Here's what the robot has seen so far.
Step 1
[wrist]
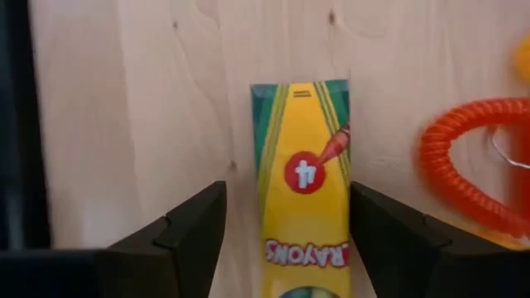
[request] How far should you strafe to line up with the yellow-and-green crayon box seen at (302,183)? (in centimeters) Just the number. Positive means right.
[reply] 0.3
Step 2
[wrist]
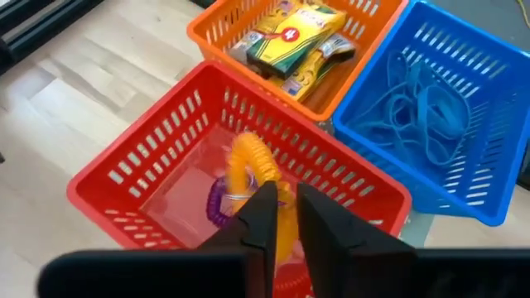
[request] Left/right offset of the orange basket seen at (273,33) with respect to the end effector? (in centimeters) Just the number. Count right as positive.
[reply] -0.3
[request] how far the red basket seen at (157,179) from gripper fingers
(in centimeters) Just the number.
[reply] 11.3
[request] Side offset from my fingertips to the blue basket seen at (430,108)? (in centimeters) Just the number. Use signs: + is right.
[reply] 13.4
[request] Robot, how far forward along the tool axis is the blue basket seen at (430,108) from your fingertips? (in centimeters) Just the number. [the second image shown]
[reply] 13.3
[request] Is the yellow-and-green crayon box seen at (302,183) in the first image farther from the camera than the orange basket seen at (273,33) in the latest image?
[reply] no
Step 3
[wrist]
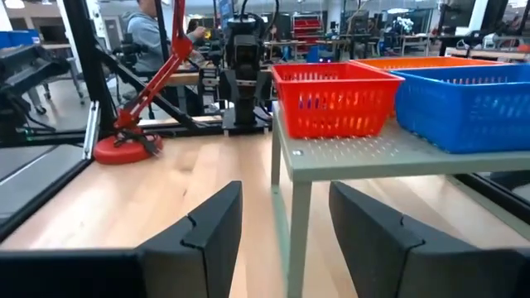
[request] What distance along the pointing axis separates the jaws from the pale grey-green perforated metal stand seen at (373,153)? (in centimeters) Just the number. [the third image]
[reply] 11.4
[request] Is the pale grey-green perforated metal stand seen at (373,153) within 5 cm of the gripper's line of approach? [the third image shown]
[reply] no
